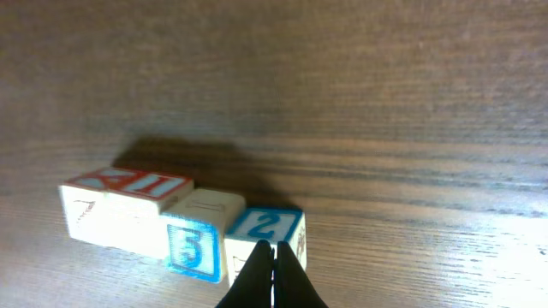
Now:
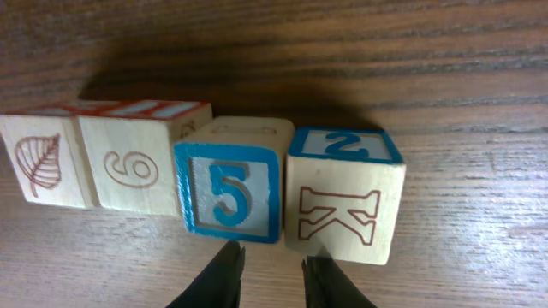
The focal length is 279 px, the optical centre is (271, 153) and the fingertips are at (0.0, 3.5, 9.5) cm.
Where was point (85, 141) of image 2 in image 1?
[110, 206]
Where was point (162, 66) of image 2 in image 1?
[164, 152]
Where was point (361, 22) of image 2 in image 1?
[284, 141]
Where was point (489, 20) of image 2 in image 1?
[362, 149]
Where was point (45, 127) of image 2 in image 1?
[88, 195]
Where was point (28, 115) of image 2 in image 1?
[79, 186]
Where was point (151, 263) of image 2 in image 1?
[150, 284]
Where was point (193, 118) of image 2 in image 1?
[177, 194]
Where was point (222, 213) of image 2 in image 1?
[186, 259]
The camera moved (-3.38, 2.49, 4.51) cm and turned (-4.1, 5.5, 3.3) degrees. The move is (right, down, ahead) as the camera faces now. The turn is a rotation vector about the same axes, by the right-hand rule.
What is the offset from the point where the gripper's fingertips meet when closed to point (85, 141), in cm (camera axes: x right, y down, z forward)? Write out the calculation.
Same point in image 1: (110, 206)
Lens distortion: small
Corrected for the turn = (110, 206) rotated by (4.1, -5.5, -3.3) degrees = (77, 199)
Shift in y = 199 - 141 = 58 px
Pixels from centre = 199 - 153 = 46 px
Depth = (focal length * move down - pixels from centre * move ahead) / shift = (279 * 2.49 - 46 * 4.51) / 58 = (694.71 - 207.46) / 58 = 487.25 / 58 = 8.4 cm
Right of the camera = (x - centre x) * depth / focal length = (85 - 271) * 8.4 / 279 = -5.6 cm
Down from the camera = (y - centre y) * depth / focal length = (141 - 153) * 8.4 / 279 = -0.4 cm
Offset = (right, down, depth) - fingertips = (-5.6, -0.4, 8.4) - (0.0, 3.5, 9.5) = (-5.6, -3.9, -1.1) cm
If I closed now, would that point be between the fingertips? no
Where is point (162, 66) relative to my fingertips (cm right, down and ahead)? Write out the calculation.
Same point in image 1: (164, 152)
Lens distortion: small
Corrected for the turn = (164, 152) rotated by (4.1, -5.5, -3.3) degrees = (131, 139)
Shift in y = 139 - 66 = 73 px
Pixels from centre = 139 - 153 = -14 px
Depth = (focal length * move down - pixels from centre * move ahead) / shift = (279 * 2.49 - (-14) * 4.51) / 73 = (694.71 - (-63.14)) / 73 = 757.85 / 73 = 10.4 cm
Right of the camera = (x - centre x) * depth / focal length = (162 - 271) * 10.4 / 279 = -4.1 cm
Down from the camera = (y - centre y) * depth / focal length = (66 - 153) * 10.4 / 279 = -3.2 cm
Offset = (right, down, depth) - fingertips = (-4.1, -3.2, 10.4) - (0.0, 3.5, 9.5) = (-4.1, -6.7, 0.9) cm
If I closed now, would that point be between the fingertips? no
